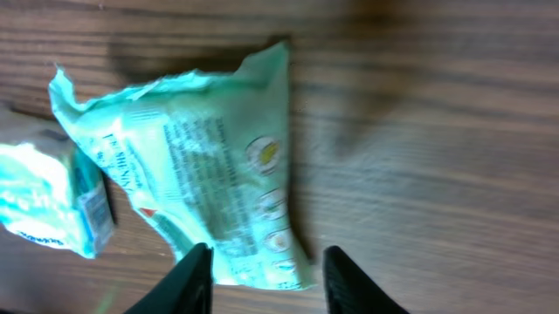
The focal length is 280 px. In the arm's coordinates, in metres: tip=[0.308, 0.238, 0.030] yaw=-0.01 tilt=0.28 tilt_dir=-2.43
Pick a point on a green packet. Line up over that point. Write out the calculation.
Green packet: at (183, 135)
Where the gripper would land: (283, 232)
Offset right in the picture ≈ -0.027 m
Offset up in the picture ≈ 0.043 m
Picture right, in the arm's axes = (cos(yaw), sin(yaw)) = (cos(-0.01), sin(-0.01)) = (1.000, -0.010)
Picture up, in the arm's axes = (-sin(yaw), cos(yaw)) = (0.010, 1.000)
Move = offset right · picture right + offset up · picture up = -0.027 · (1.000, -0.010) + 0.043 · (0.010, 1.000) = (-0.027, 0.043) m
Target = tip + move = (0.308, 0.238) + (-0.027, 0.043) = (0.281, 0.281) m
Distance to move = √((-0.027)² + 0.043²) = 0.051 m
Lined up before moving (within 0.02 m)? 0.051 ≥ 0.02, so no
